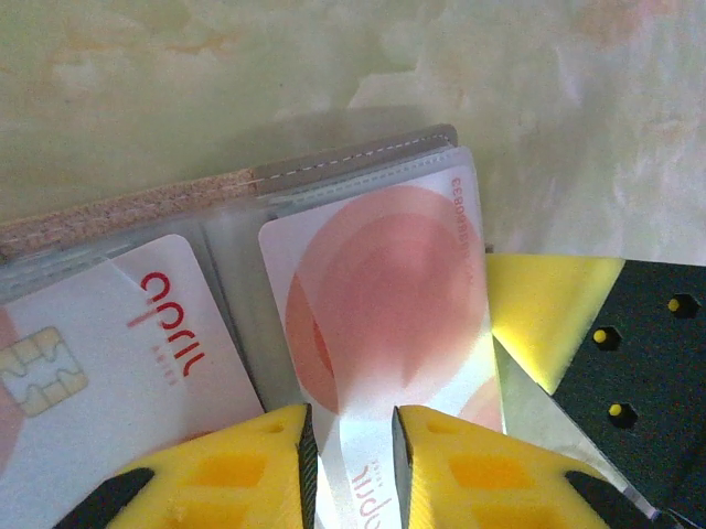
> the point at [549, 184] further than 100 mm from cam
Yes.
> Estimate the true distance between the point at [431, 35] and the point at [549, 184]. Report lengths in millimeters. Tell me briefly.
Around 76 mm.
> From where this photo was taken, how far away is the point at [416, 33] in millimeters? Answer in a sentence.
That's 115 mm.
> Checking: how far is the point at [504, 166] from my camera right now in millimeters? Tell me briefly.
Estimated at 144 mm.
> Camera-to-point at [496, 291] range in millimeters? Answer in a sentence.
Its depth is about 119 mm.
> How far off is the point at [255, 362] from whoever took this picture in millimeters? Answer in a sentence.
Its depth is about 83 mm.
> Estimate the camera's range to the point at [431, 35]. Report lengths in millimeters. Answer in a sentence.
The point at [431, 35] sits about 118 mm away.
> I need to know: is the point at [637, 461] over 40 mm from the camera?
Yes.
